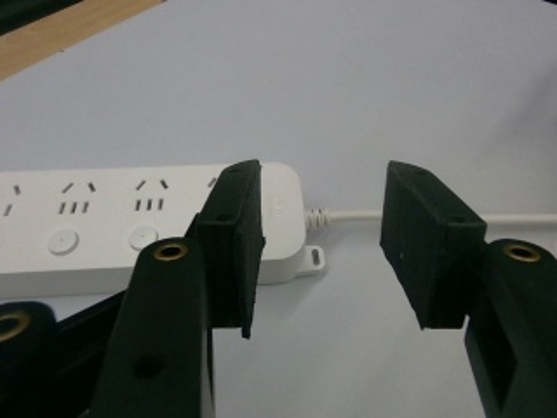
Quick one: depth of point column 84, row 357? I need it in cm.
Roughly 6.9cm from the viewpoint.
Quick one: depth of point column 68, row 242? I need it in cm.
Roughly 20.2cm from the viewpoint.
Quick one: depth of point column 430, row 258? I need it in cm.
Roughly 8.2cm from the viewpoint.
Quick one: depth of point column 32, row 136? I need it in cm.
Roughly 29.0cm from the viewpoint.
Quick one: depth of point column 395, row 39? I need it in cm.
Roughly 36.6cm from the viewpoint.
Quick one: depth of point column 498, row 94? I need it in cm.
Roughly 32.0cm from the viewpoint.
